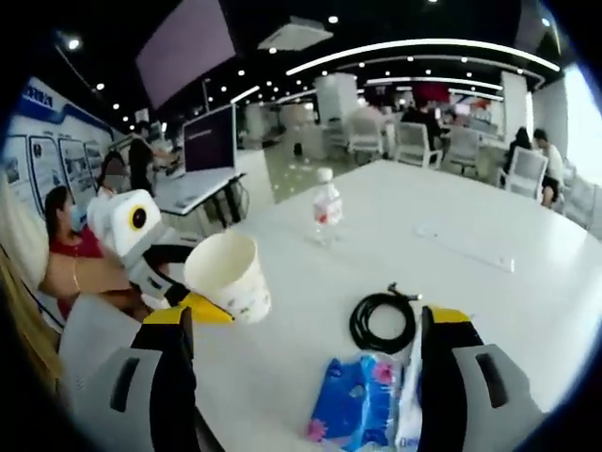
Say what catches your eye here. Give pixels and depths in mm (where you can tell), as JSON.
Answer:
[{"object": "white table", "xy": [489, 282]}, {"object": "paper cup", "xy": [230, 275], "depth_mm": 152}, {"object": "tissue pack", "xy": [362, 400]}]

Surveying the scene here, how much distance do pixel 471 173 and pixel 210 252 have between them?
120.65 inches

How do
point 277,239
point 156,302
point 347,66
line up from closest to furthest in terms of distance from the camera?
point 156,302
point 277,239
point 347,66

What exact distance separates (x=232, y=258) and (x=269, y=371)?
187mm

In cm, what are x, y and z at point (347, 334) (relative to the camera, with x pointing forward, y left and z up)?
(26.1, -6.4, -16.8)

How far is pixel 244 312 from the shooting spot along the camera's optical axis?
16.2 centimetres

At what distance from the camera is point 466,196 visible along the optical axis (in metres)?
0.57

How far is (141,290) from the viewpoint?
0.14 meters

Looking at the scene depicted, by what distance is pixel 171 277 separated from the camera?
0.42m

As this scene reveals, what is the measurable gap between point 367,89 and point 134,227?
11.658 ft

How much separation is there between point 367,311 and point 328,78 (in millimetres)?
5546

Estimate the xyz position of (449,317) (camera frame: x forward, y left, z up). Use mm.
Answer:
(70, -70, -47)

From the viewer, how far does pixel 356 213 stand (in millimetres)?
571

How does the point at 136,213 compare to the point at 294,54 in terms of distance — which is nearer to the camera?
the point at 136,213

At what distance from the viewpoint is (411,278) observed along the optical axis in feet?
1.08

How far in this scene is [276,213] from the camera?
64.6 centimetres

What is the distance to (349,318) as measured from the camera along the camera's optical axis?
28.5 cm

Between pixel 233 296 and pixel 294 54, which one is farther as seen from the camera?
pixel 294 54
